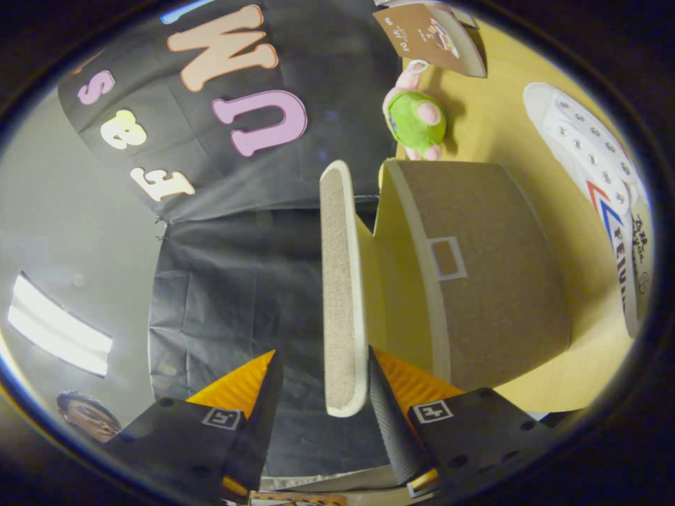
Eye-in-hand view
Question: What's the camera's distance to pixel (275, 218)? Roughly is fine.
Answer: 101 centimetres

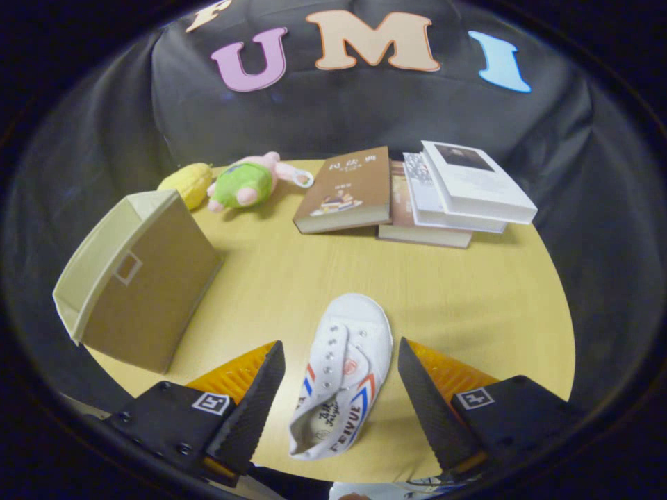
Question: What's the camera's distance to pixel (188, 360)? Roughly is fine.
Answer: 26 centimetres

